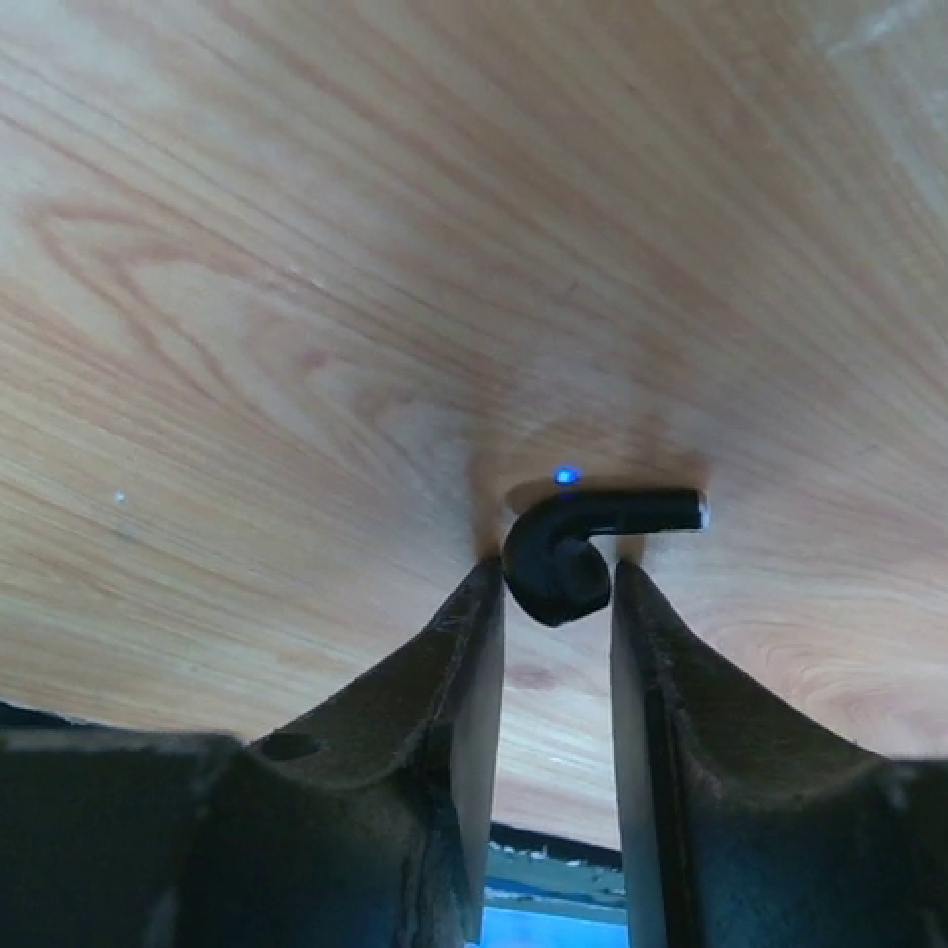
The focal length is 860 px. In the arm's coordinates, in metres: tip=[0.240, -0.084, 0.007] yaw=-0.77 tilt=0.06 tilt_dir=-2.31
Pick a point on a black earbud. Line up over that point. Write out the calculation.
Black earbud: at (557, 573)
Where the gripper would land: (556, 582)
Gap right in the image ≈ 0.000 m
Gap up in the image ≈ 0.010 m
Image right, in the arm's axes = (cos(yaw), sin(yaw)) = (cos(-0.77), sin(-0.77)) = (0.718, -0.696)
Image up, in the arm's axes = (-sin(yaw), cos(yaw)) = (0.696, 0.718)
Move = gap right × image right + gap up × image up = 0.000 × (0.718, -0.696) + 0.010 × (0.696, 0.718) = (0.007, 0.007) m
Target = tip + move = (0.240, -0.084) + (0.007, 0.007) = (0.247, -0.077) m
Length of the move = √(0.007² + 0.007²) = 0.010 m
Already lined up (within 0.02 m)? 0.010 < 0.02, so yes
